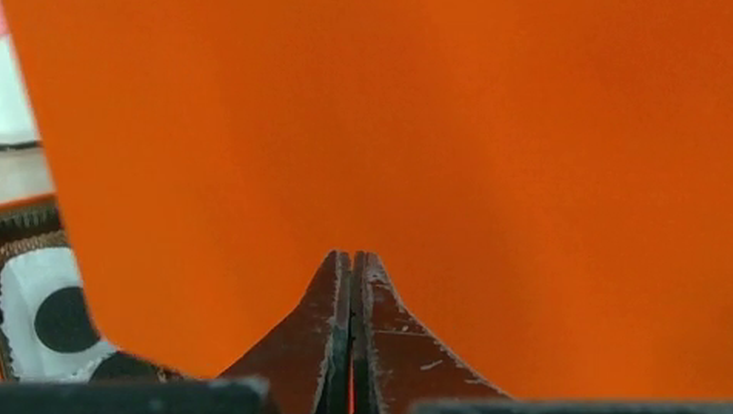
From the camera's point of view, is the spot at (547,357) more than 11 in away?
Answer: no
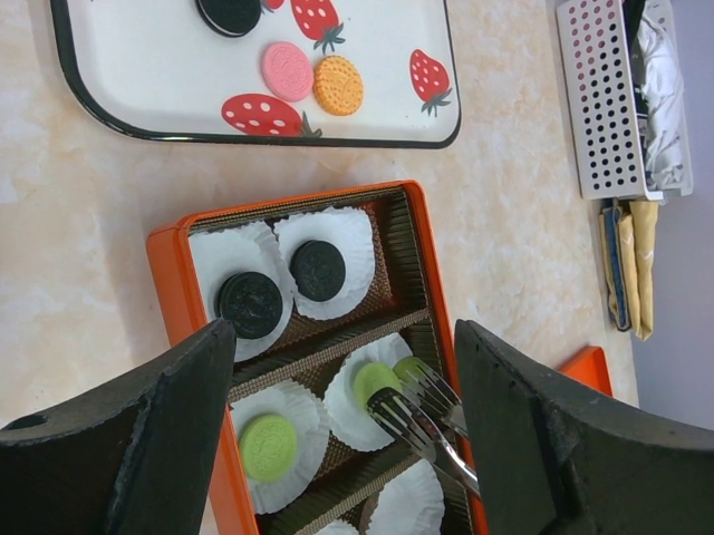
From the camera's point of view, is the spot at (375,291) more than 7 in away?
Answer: yes
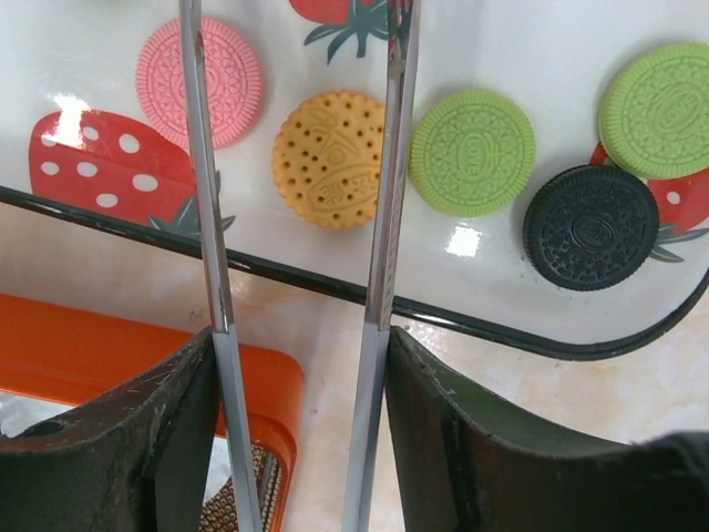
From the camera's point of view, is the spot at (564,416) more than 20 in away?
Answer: no
